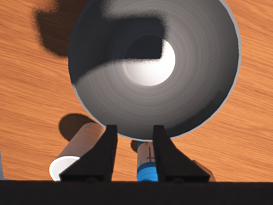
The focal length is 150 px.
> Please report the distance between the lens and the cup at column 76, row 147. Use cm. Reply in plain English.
Somewhere near 22.9 cm.
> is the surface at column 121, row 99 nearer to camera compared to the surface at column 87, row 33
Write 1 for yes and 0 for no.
0
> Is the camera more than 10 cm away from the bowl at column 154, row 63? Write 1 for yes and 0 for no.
1
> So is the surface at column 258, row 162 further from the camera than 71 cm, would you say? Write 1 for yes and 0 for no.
0
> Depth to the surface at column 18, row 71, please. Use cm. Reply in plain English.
About 26.0 cm.
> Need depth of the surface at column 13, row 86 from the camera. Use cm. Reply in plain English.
Around 27.3 cm.
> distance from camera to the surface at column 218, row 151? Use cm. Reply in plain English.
Depth: 32.9 cm.
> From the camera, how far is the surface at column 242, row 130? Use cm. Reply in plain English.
It's roughly 30.3 cm from the lens.
